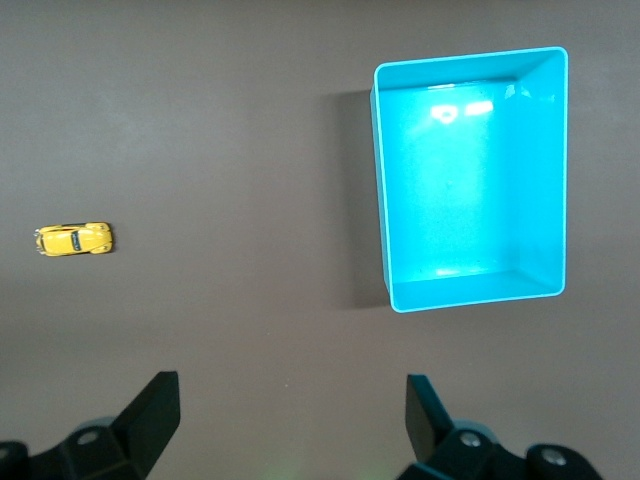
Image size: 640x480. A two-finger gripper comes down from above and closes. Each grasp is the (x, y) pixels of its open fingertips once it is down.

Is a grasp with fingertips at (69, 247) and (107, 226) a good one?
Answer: No

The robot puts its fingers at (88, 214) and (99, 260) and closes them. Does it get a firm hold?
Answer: Yes

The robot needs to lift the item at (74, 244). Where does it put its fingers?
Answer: [[74, 218], [81, 257]]

